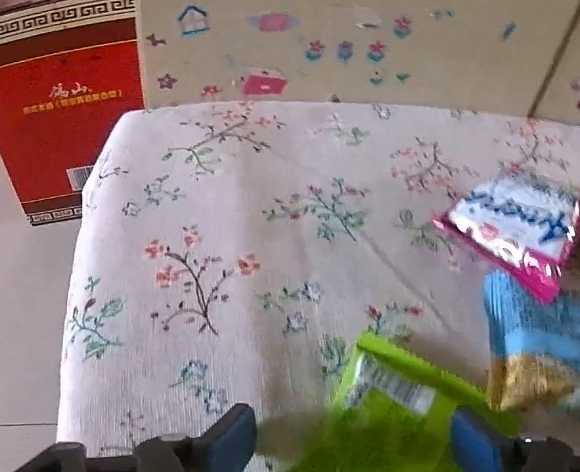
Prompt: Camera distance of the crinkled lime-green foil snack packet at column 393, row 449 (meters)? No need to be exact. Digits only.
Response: 0.14

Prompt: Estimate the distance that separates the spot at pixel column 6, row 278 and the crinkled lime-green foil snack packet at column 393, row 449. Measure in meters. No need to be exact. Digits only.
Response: 0.55

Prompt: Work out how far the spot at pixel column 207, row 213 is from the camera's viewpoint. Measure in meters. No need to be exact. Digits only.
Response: 0.23

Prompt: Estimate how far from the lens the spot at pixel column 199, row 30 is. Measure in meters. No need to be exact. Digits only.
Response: 0.26

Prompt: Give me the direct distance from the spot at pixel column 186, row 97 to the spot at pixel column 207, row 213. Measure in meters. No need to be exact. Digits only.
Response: 0.10

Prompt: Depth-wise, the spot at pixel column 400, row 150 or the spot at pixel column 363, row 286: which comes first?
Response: spot at pixel column 363, row 286

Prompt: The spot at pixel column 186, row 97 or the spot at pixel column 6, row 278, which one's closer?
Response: spot at pixel column 186, row 97

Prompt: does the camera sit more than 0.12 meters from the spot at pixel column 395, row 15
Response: yes

